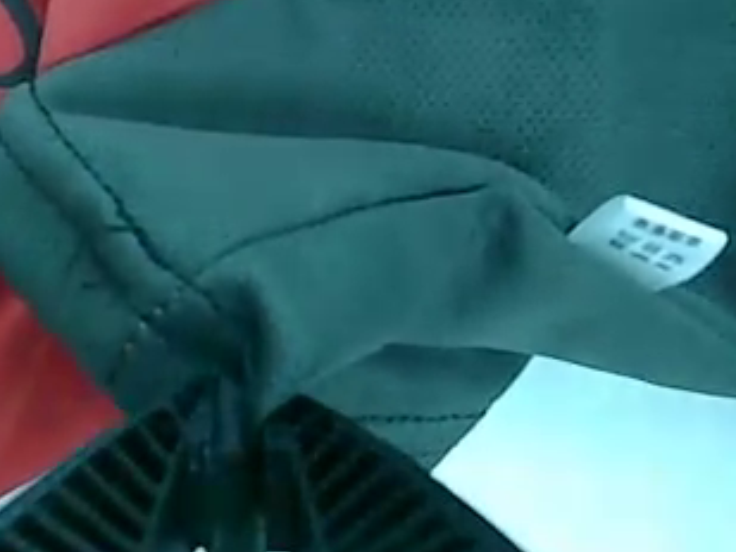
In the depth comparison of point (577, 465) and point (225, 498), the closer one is point (225, 498).
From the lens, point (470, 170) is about 15.6cm away.
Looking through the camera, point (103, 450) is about 11.4cm away.
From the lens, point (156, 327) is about 14.0cm away.
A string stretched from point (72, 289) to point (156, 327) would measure 1.5cm.
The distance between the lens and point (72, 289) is 14.7cm.
